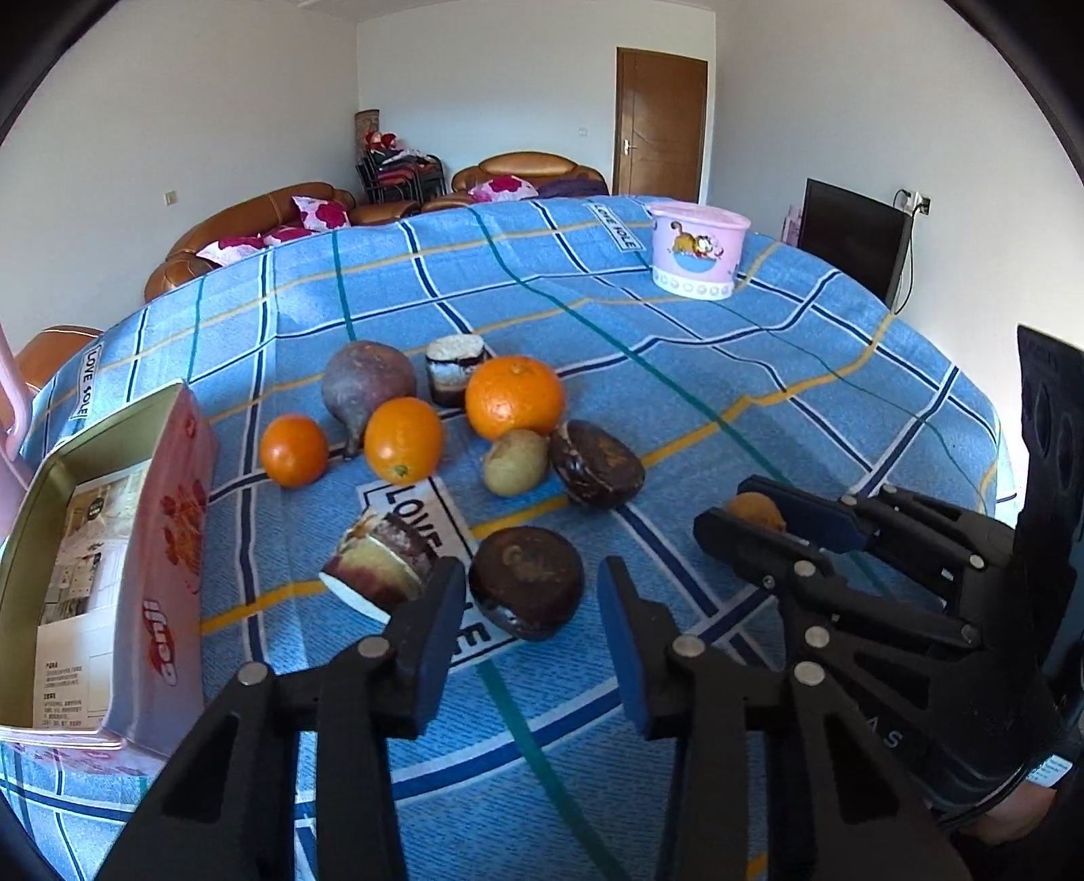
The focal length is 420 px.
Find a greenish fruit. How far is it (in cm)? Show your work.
Location: (515, 463)
Opposite edges: (514, 430), (517, 495)
Apparent size = sqrt((517 - 514)^2 + (495 - 430)^2) = 65 px
Physical size ≈ 2.6 cm
Depth = focal length * physical size / apparent size = 420 * 2.6 / 65 = 16.8 cm
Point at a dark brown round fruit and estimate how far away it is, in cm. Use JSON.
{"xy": [526, 590], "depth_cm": 11.6}
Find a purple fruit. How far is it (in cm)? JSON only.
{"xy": [368, 387], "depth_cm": 17.8}
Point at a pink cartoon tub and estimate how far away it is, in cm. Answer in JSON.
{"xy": [698, 251], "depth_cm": 31.6}
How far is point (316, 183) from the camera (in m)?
2.450
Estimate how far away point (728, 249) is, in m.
0.311
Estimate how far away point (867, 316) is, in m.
0.265
